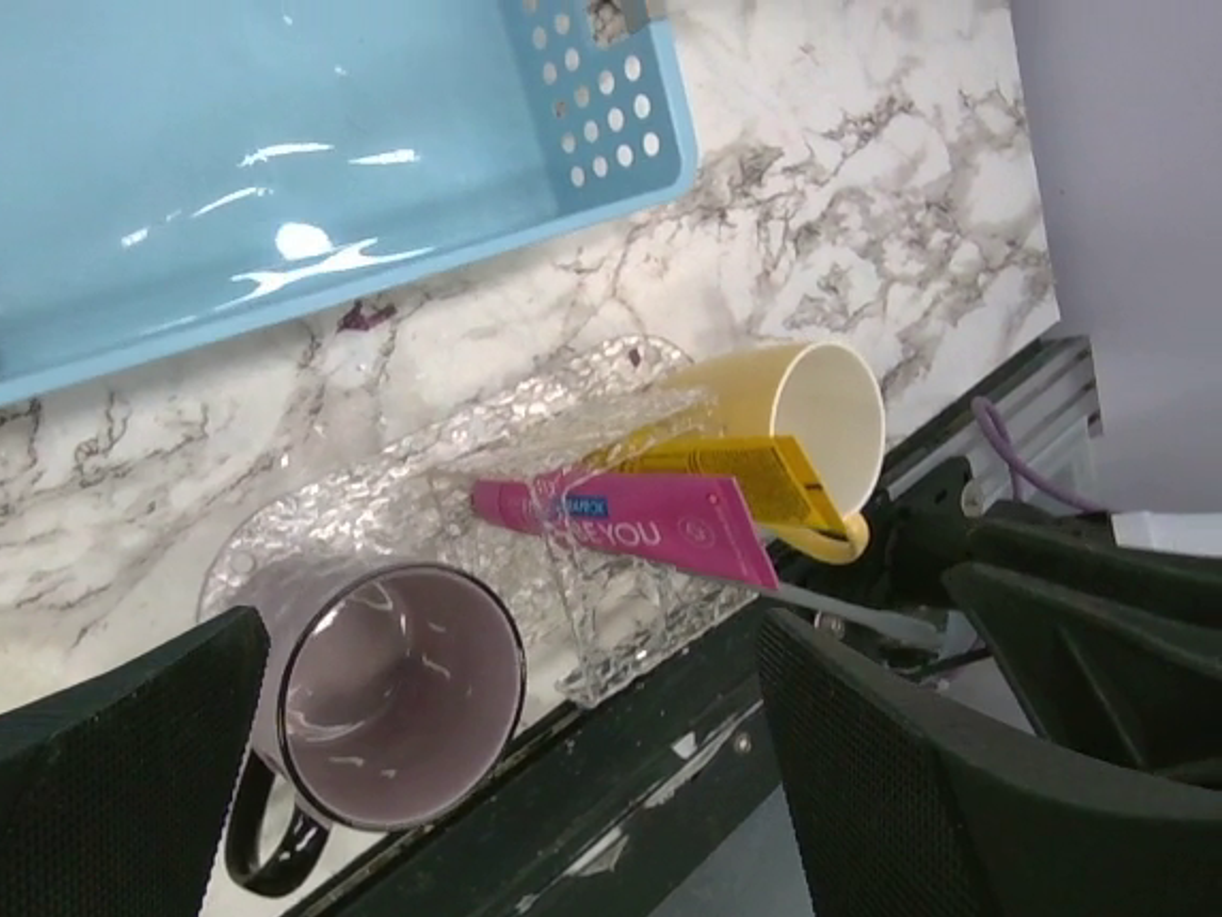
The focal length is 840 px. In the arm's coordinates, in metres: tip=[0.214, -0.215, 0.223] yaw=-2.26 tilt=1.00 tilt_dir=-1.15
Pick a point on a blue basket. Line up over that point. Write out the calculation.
Blue basket: pixel (143, 180)
Where the gripper would land: (215, 560)
Error right in the image ≈ -0.026 m
Error up in the image ≈ 0.138 m
Image right, in the arm's axes = (cos(yaw), sin(yaw)) = (cos(-2.26), sin(-2.26)) = (-0.636, -0.772)
Image up, in the arm's axes = (-sin(yaw), cos(yaw)) = (0.772, -0.636)
Move = error right * image right + error up * image up = -0.026 * (-0.636, -0.772) + 0.138 * (0.772, -0.636) = (0.123, -0.068) m
Target = tip + move = (0.214, -0.215) + (0.123, -0.068) = (0.337, -0.283) m
Distance to move = sqrt(0.123^2 + (-0.068)^2) = 0.141 m
Lined up to begin with (within 0.02 m)? 0.141 >= 0.02, so no
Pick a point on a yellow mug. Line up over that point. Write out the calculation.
Yellow mug: pixel (811, 393)
Where the gripper would land: (215, 560)
Error right in the image ≈ 0.253 m
Error up in the image ≈ 0.075 m
Image right, in the arm's axes = (cos(yaw), sin(yaw)) = (cos(-2.26), sin(-2.26)) = (-0.636, -0.772)
Image up, in the arm's axes = (-sin(yaw), cos(yaw)) = (0.772, -0.636)
Move = error right * image right + error up * image up = 0.253 * (-0.636, -0.772) + 0.075 * (0.772, -0.636) = (-0.103, -0.243) m
Target = tip + move = (0.214, -0.215) + (-0.103, -0.243) = (0.111, -0.458) m
Distance to move = sqrt((-0.103)^2 + (-0.243)^2) = 0.264 m
Lined up to begin with (within 0.02 m)? 0.264 >= 0.02, so no
